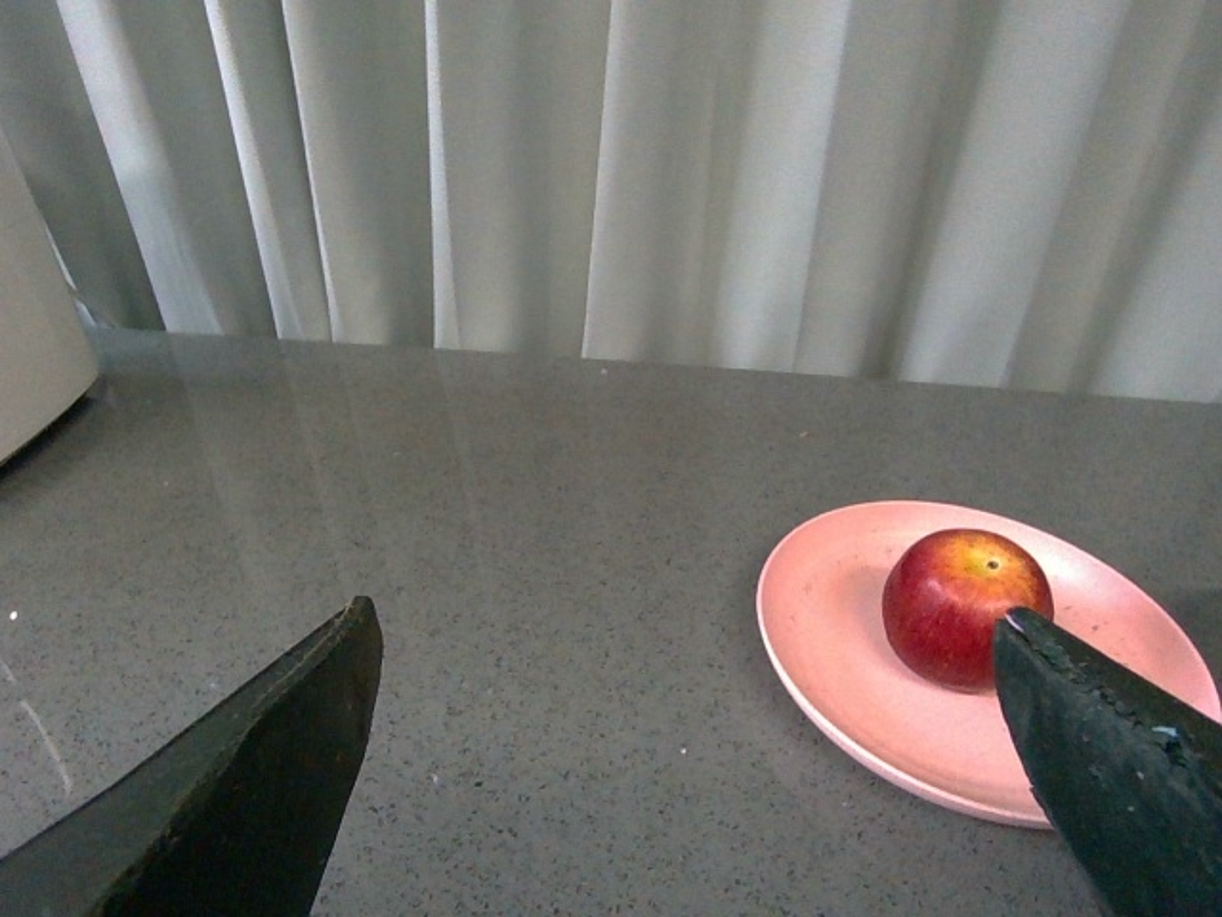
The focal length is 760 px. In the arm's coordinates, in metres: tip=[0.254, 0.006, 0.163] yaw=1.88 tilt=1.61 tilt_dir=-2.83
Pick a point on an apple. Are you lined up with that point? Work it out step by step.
Apple: pixel (961, 577)
Where the gripper would land if lowered vertically: below the image
Gap right in the image ≈ 0.165 m
Gap up in the image ≈ 0.219 m
Image right, in the arm's axes = (cos(yaw), sin(yaw)) = (cos(1.88), sin(1.88)) = (-0.304, 0.953)
Image up, in the arm's axes = (-sin(yaw), cos(yaw)) = (-0.953, -0.304)
Move = gap right * image right + gap up * image up = 0.165 * (-0.304, 0.953) + 0.219 * (-0.953, -0.304) = (-0.259, 0.091) m
Target = tip + move = (0.254, 0.006) + (-0.259, 0.091) = (-0.005, 0.097) m
Length of the move = sqrt((-0.259)^2 + 0.091^2) = 0.275 m
Lined up (within 0.02 m)? 0.275 >= 0.02, so no
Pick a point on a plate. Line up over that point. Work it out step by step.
Plate: pixel (825, 669)
Where the gripper would land if lowered vertically: below the image
Gap right in the image ≈ 0.113 m
Gap up in the image ≈ 0.230 m
Image right, in the arm's axes = (cos(yaw), sin(yaw)) = (cos(1.88), sin(1.88)) = (-0.304, 0.953)
Image up, in the arm's axes = (-sin(yaw), cos(yaw)) = (-0.953, -0.304)
Move = gap right * image right + gap up * image up = 0.113 * (-0.304, 0.953) + 0.230 * (-0.953, -0.304) = (-0.254, 0.038) m
Target = tip + move = (0.254, 0.006) + (-0.254, 0.038) = (0.000, 0.044) m
Length of the move = sqrt((-0.254)^2 + 0.038^2) = 0.257 m
Lined up before moving (within 0.02 m)? 0.257 >= 0.02, so no
